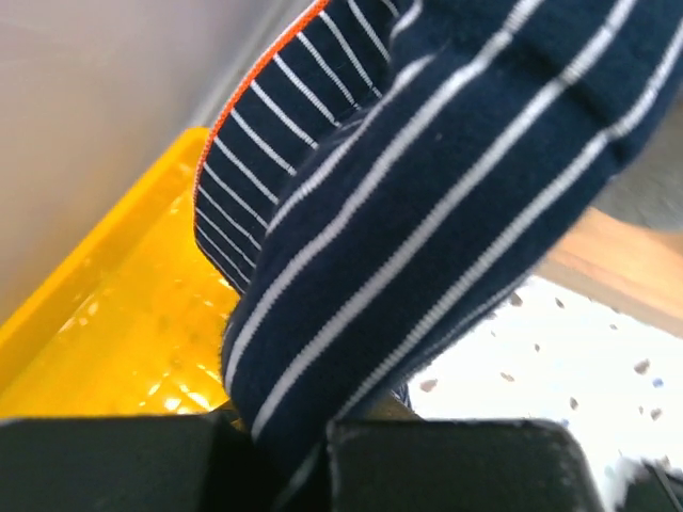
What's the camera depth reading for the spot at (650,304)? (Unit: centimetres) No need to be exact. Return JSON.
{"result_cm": 44}
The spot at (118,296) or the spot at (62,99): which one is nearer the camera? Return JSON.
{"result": "spot at (62,99)"}
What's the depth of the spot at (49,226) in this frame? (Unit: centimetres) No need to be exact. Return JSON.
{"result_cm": 36}
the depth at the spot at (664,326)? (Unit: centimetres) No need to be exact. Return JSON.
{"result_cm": 48}
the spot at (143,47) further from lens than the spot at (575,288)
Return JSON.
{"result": false}
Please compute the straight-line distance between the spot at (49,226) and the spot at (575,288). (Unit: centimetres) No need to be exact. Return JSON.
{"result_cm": 54}
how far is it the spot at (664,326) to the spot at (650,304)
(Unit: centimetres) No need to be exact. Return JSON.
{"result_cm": 7}
